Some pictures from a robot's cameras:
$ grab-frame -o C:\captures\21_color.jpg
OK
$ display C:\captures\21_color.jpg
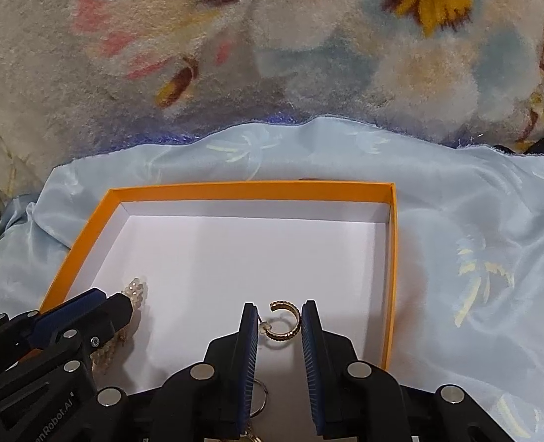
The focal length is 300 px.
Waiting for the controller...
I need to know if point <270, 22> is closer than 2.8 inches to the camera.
No
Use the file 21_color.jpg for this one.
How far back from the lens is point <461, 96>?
7.1 inches
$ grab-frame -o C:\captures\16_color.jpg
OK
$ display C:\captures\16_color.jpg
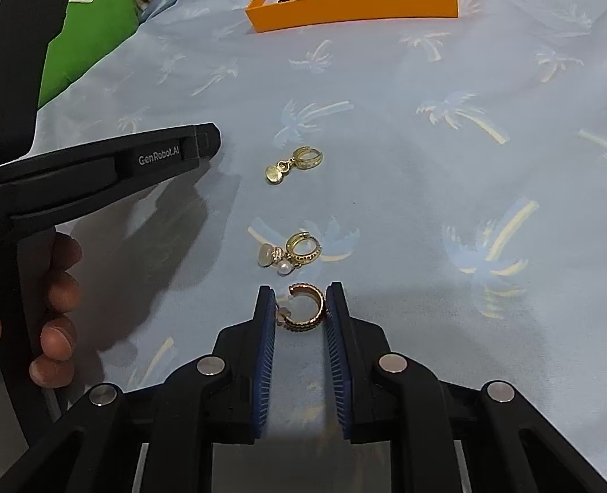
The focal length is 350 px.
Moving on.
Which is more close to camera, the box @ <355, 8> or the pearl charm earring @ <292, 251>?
The pearl charm earring
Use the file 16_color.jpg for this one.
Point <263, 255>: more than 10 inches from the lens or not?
No
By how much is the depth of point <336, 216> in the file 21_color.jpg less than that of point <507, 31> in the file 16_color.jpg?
1.1 inches
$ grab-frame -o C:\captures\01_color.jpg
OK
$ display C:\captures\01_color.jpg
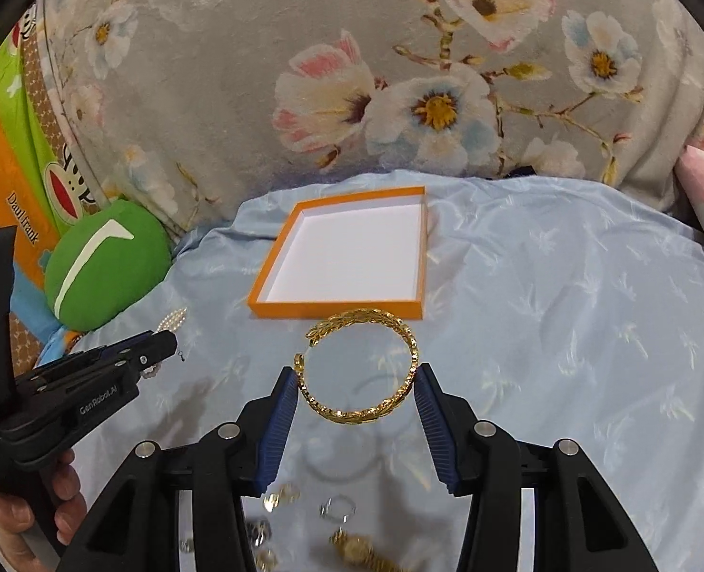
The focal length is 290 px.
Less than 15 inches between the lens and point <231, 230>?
No
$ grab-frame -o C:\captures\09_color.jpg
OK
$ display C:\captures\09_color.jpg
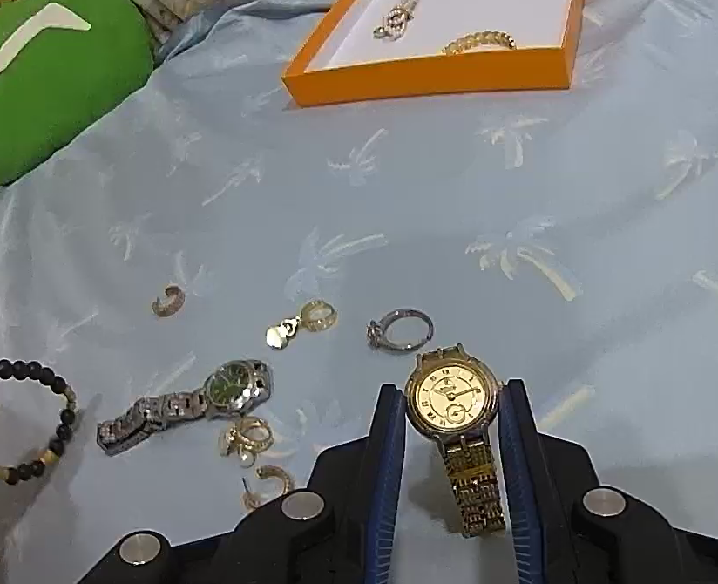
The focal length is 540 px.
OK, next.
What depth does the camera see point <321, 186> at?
11.8 inches
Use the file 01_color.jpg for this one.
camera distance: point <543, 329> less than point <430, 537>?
No
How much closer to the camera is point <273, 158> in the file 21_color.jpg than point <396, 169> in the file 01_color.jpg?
11.4 inches
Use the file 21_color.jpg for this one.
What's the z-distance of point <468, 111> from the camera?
7.4 inches
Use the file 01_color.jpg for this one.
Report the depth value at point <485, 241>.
13.4 inches
